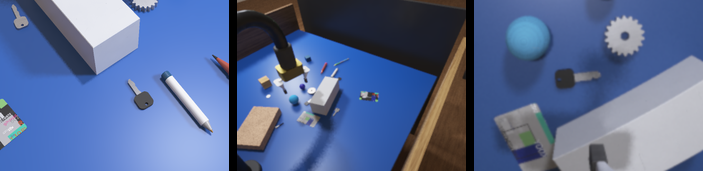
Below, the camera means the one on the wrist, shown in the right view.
Query: Judging from the image, how far is pixel (693,99) from the gear at (631,38)? [centimetres] Tell me briefly.
Result: 8.7 centimetres or so.
Query: Work out how far pixel (610,124) is from the camera's viewpoint. [centimetres] Answer in a sentence.
Result: The depth is 25.9 centimetres.
Query: Which one is less deep in the scene, the gear at (631,38) or the ball at (527,38)? Answer in a sentence.
Result: It's the ball.
Query: Need the farther of the box at (650,125) and the key at (572,77) from the camera. Answer in a sentence.
Result: The key is further.
Query: At what distance from the camera does the card at (528,138) appear? [centimetres] Tell me briefly.
Result: Roughly 31.6 centimetres.
